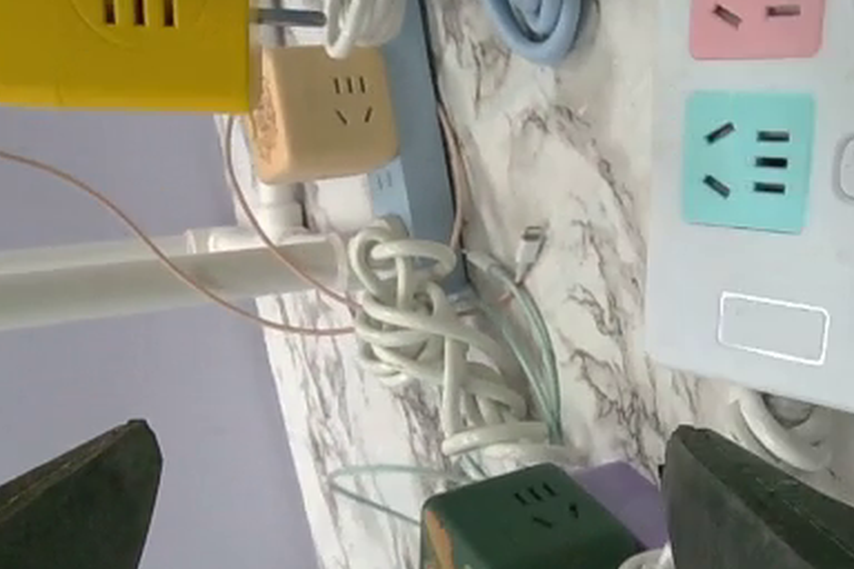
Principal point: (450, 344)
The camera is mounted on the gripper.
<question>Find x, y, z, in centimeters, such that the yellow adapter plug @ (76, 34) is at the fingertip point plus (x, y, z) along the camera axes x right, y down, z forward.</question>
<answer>(-7.6, -8.7, 4.2)</answer>
